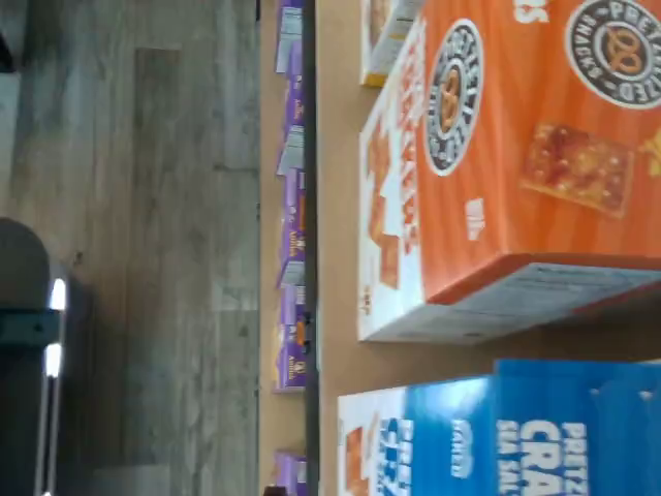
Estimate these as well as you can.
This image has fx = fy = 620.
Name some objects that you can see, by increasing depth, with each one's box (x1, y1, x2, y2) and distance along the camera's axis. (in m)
1. blue cracker box: [338, 361, 661, 496]; 0.165 m
2. orange cracker box: [358, 0, 661, 342]; 0.189 m
3. white yellow box: [360, 0, 424, 87]; 0.360 m
4. purple box: [276, 452, 308, 496]; 0.779 m
5. purple box: [275, 286, 306, 393]; 0.812 m
6. purple box: [279, 168, 306, 287]; 0.850 m
7. purple box: [277, 41, 305, 176]; 0.984 m
8. purple box: [276, 0, 304, 73]; 0.988 m

